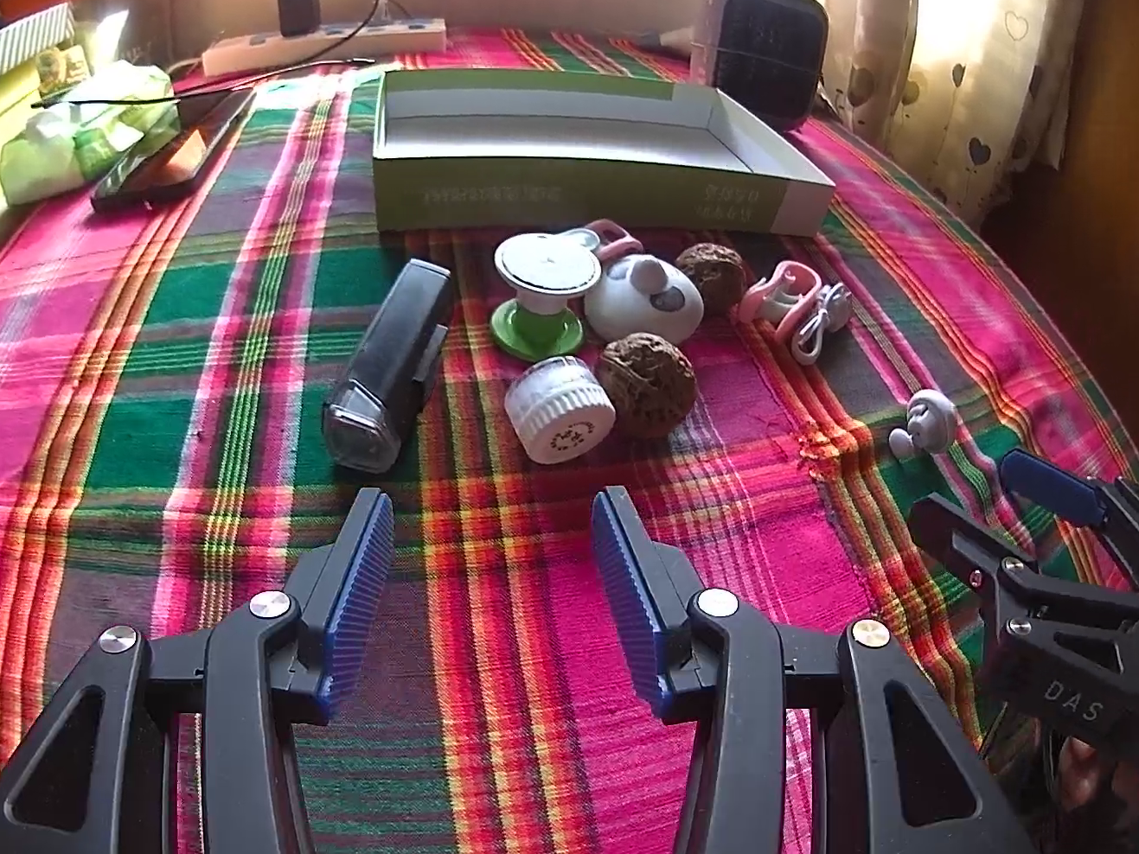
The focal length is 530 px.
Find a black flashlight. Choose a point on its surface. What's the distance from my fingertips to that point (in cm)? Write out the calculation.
Where the fingertips would meet: at (490, 504), depth ≈ 13.1 cm
Black flashlight: at (379, 396), depth ≈ 13.5 cm
Ahead = object depth - fingertip depth = 13.5 - 13.1 = 0.4 cm
Right of the fingertips ≈ -2.9 cm
Down from the fingertips ≈ -2.7 cm
Distance = √(ahead² + right² + down²) = √(0.4² + (-2.9)² + (-2.7)²) = 4.0 cm
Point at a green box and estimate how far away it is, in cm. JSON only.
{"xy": [653, 146], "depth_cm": 31.6}
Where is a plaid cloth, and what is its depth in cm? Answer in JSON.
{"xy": [105, 450], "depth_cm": 14.2}
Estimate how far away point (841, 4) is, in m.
0.43
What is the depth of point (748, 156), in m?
0.31
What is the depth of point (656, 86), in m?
0.33
